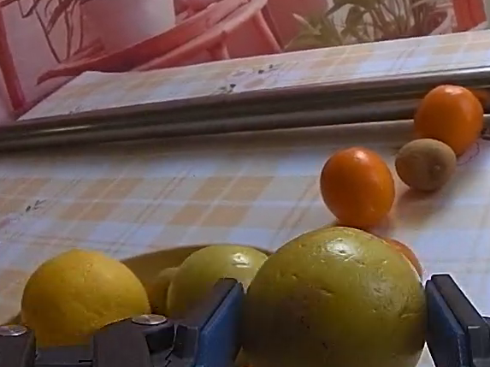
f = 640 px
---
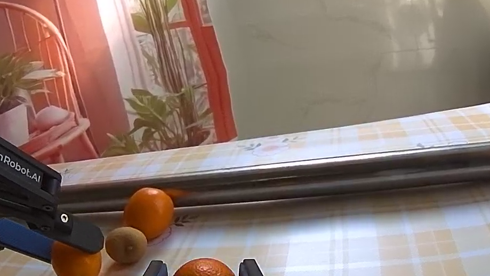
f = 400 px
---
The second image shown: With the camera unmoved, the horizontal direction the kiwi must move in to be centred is right.
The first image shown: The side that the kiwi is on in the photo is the right.
